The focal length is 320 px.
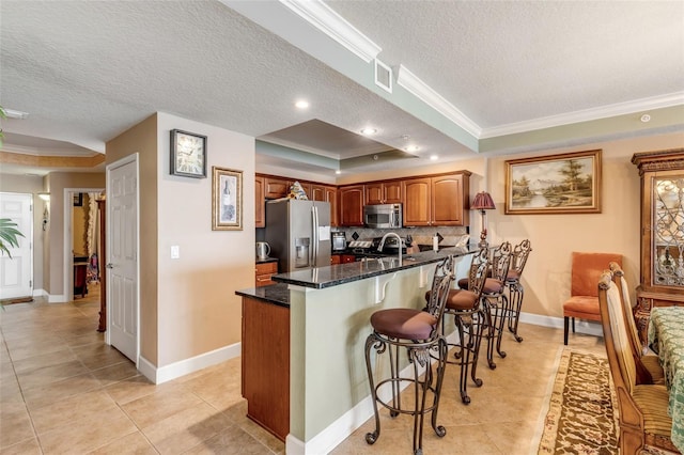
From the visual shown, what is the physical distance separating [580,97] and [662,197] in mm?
1320

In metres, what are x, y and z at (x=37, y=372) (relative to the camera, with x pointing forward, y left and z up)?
(3.02, 2.87, -1.37)

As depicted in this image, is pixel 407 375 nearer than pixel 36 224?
Yes

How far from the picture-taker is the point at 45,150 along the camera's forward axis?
534 cm

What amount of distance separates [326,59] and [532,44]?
1587mm

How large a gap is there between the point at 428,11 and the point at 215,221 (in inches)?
101

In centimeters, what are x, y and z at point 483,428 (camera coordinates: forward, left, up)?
(212, -94, -134)

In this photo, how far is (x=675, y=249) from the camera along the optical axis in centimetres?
326

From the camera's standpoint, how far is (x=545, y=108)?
3643mm

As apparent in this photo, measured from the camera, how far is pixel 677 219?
3.24m

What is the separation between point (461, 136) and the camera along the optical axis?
397cm

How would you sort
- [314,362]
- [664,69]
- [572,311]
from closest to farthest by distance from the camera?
[314,362], [664,69], [572,311]

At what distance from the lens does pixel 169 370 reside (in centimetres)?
288

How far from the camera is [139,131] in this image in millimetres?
3104

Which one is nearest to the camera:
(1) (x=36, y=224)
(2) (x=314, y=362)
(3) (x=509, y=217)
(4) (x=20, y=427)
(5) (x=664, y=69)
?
(2) (x=314, y=362)

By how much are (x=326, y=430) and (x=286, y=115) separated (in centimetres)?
251

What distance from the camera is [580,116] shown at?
3.75 meters

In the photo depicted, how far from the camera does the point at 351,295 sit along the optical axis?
2104 millimetres

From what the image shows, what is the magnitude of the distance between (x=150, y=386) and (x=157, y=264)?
1.05 m

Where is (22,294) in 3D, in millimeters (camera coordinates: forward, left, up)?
(6152, 6144, -1287)

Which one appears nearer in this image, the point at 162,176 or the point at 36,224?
the point at 162,176

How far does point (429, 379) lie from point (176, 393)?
2083 mm

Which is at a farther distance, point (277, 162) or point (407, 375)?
point (277, 162)
